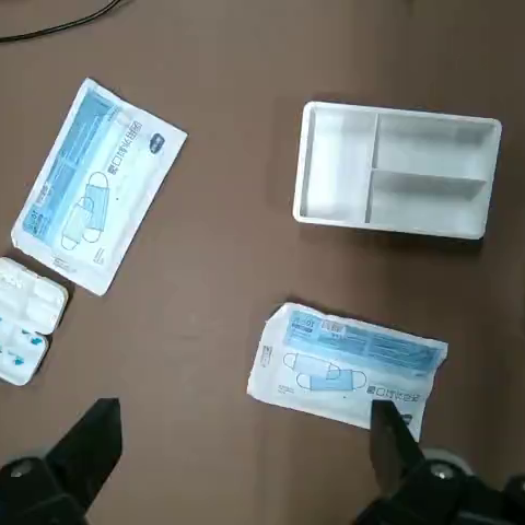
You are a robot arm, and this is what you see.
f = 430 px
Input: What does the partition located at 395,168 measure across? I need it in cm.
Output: roughly 14.8 cm
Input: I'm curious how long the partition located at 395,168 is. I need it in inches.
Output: roughly 9.4 in
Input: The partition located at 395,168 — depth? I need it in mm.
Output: roughly 542 mm
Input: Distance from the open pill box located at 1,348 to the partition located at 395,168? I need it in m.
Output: roughly 0.590 m
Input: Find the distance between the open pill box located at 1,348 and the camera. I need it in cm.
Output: roughly 59.0 cm
